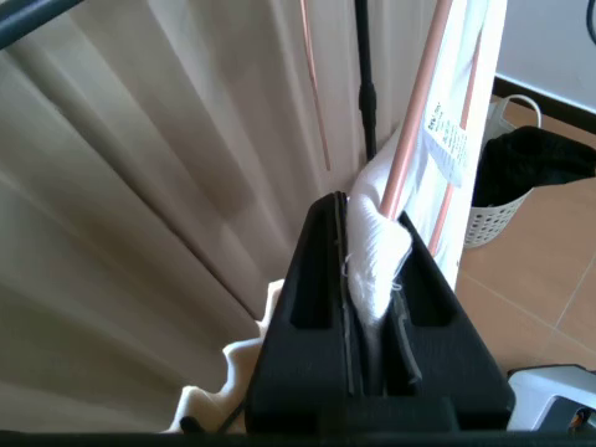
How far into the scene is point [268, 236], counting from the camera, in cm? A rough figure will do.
116

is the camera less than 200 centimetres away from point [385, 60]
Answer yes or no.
Yes.

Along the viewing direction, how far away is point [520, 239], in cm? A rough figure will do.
136

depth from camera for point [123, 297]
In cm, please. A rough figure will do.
86

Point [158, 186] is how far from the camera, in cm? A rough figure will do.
77

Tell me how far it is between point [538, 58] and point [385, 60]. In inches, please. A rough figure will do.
35

